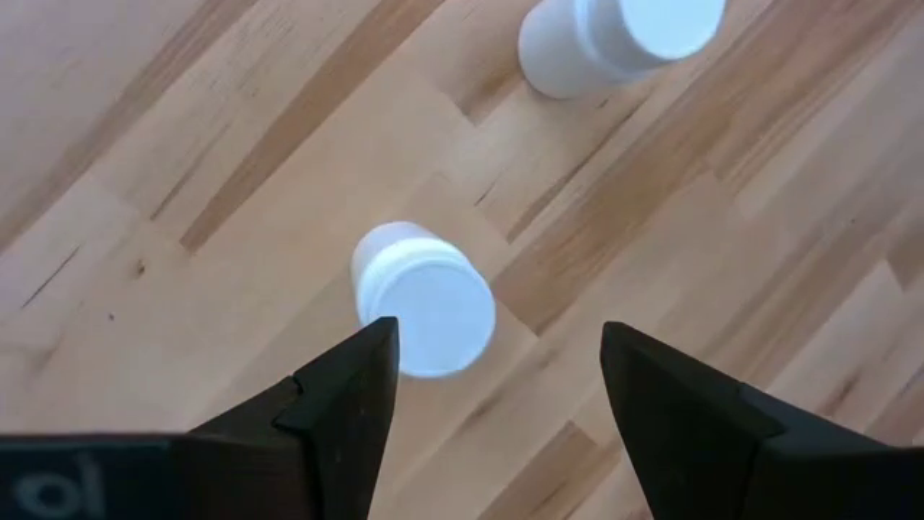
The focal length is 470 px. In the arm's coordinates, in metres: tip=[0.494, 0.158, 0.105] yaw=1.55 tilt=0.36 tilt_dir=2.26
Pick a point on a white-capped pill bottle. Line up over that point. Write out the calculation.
White-capped pill bottle: at (423, 301)
Spot straight below the gripper: (476, 321)
Gap right in the image ≈ -0.015 m
Gap up in the image ≈ 0.007 m
Image right, in the arm's axes = (cos(yaw), sin(yaw)) = (cos(1.55), sin(1.55)) = (0.021, 1.000)
Image up, in the arm's axes = (-sin(yaw), cos(yaw)) = (-1.000, 0.021)
Move = gap right × image right + gap up × image up = -0.015 × (0.021, 1.000) + 0.007 × (-1.000, 0.021) = (-0.007, -0.015) m
Target = tip + move = (0.494, 0.158) + (-0.007, -0.015) = (0.487, 0.143) m
Distance to move = √((-0.007)² + (-0.015)²) = 0.017 m
Lined up before moving (within 0.02 m)? 0.017 < 0.02, so yes
